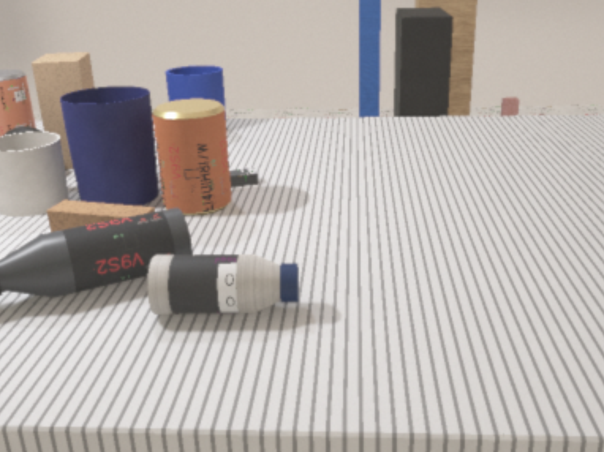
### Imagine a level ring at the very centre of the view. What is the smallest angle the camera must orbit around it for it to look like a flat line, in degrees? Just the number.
23

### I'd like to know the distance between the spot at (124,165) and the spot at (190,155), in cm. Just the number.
8.3

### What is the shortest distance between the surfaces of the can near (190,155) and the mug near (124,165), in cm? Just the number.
1.5

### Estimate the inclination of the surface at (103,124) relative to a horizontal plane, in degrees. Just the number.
89

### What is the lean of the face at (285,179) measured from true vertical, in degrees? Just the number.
90

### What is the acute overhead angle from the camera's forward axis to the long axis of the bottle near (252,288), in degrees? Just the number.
87

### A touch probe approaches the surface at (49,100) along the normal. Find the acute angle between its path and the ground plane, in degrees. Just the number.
0

